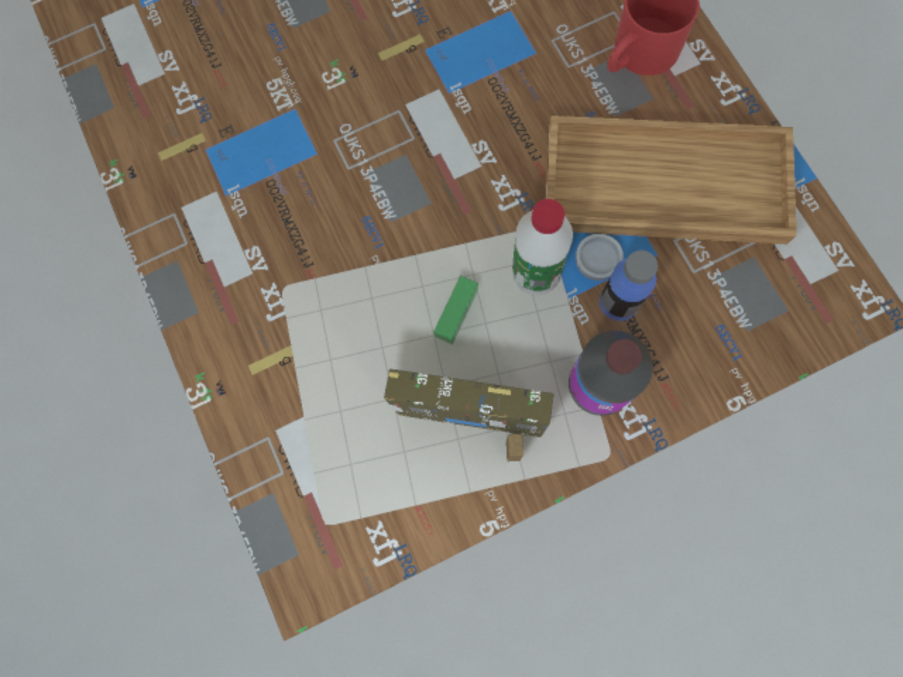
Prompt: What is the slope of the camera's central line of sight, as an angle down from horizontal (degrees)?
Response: 76 degrees

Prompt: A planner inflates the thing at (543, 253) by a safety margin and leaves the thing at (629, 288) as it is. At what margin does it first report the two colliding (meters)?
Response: 0.048m

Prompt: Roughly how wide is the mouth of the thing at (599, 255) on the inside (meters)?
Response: 0.044m

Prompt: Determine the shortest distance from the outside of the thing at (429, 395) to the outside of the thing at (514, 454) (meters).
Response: 0.008m

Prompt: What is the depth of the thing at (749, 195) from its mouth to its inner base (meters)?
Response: 0.018m

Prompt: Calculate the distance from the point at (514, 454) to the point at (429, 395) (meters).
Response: 0.104m

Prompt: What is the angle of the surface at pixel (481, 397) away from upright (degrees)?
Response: 90 degrees

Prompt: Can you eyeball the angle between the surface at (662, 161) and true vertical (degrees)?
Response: 90 degrees

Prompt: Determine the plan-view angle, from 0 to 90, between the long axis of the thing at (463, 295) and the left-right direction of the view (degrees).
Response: 65 degrees

